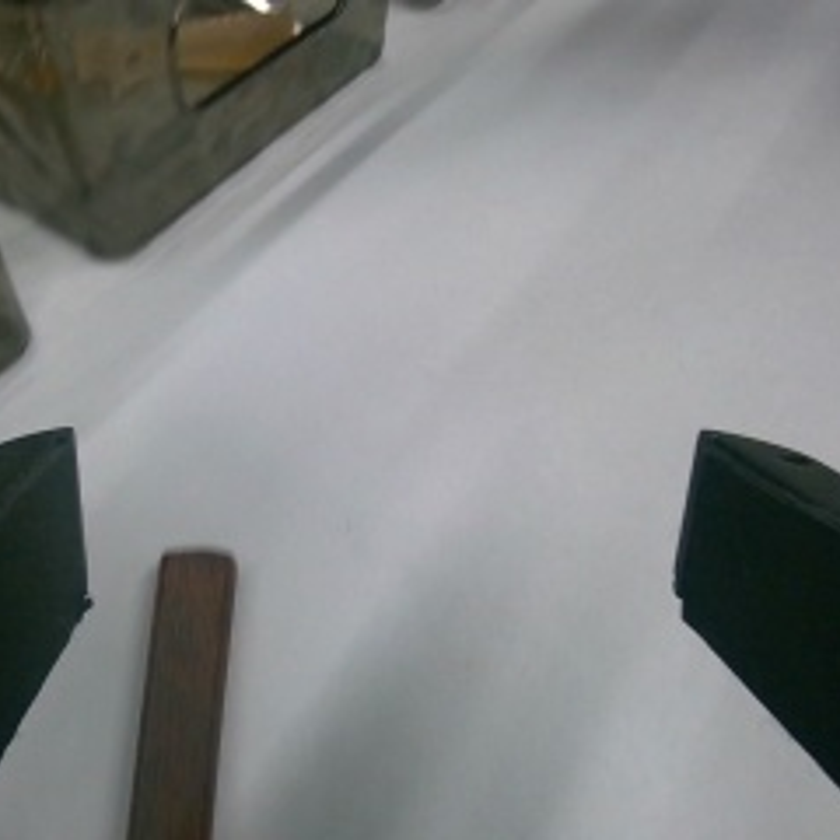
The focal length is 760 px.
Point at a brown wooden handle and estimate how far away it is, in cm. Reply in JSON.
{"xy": [183, 691], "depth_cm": 14.9}
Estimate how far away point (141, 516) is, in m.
0.178
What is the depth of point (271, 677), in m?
0.158
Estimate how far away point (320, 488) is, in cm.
18.3
